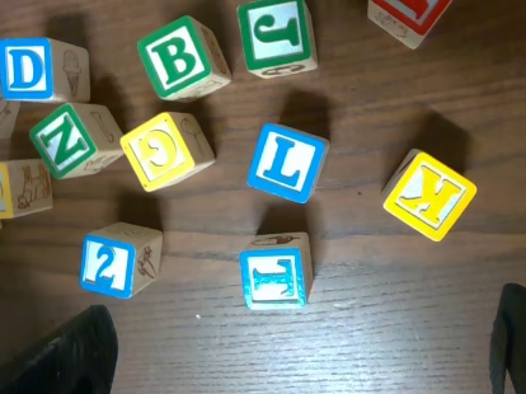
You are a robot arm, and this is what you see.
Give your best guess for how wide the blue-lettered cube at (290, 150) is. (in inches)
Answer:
1.2 inches
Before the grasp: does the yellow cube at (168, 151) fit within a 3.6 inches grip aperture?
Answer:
yes
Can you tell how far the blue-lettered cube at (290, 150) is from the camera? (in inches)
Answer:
7.4 inches
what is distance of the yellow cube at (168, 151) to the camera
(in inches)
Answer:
7.8 inches
